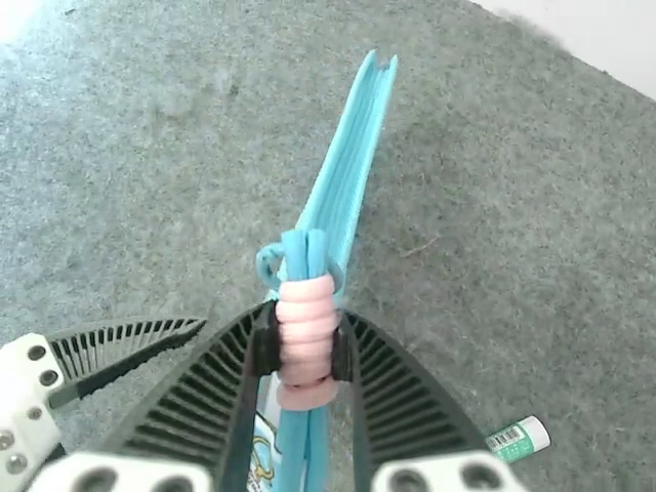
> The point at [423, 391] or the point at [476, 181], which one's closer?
point at [423, 391]
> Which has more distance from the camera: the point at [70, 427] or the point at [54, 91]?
point at [54, 91]
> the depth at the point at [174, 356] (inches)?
14.0
